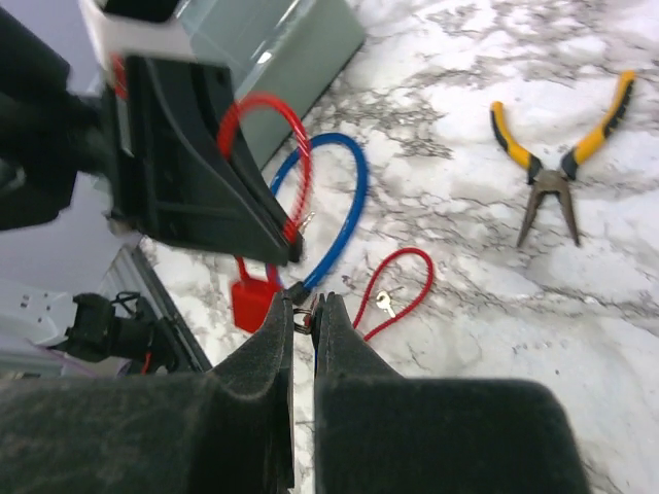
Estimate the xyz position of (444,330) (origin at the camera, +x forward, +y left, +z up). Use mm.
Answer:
(362, -100, -73)

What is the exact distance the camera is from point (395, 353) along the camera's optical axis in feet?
1.260

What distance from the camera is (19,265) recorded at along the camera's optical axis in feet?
2.516

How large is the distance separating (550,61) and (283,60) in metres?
0.306

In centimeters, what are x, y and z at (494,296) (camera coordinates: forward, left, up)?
(34.3, -13.8, -4.0)

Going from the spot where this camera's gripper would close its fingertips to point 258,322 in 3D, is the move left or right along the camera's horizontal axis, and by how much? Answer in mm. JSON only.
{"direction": "left", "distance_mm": 37}

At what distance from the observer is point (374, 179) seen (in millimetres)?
473

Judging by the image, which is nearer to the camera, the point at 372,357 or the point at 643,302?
the point at 372,357

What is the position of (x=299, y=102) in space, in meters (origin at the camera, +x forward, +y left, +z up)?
(0.573, 0.048, 0.210)

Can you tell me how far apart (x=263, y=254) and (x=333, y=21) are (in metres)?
0.425

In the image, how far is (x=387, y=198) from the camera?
1.482ft

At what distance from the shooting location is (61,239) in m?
0.792

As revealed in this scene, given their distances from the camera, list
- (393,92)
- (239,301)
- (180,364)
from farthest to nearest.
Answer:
1. (180,364)
2. (393,92)
3. (239,301)

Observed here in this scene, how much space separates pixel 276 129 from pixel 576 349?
1.511 feet

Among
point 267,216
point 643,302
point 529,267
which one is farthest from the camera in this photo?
point 529,267

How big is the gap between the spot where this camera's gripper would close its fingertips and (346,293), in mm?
298

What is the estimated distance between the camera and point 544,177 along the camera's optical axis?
337 millimetres

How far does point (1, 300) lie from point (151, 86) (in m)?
0.446

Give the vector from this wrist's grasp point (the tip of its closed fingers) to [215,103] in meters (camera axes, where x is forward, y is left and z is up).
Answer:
(0.074, 0.059, 0.101)

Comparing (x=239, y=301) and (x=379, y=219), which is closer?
(x=239, y=301)

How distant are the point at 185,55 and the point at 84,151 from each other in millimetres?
89

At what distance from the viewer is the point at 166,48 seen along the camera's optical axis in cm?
22.1

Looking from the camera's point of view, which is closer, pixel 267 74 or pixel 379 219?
pixel 379 219

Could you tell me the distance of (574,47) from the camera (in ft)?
1.214

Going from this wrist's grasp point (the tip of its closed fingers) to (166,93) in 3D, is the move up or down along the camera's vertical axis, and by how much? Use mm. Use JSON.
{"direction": "up", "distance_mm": 98}

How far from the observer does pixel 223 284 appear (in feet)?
1.950

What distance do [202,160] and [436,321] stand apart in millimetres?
255
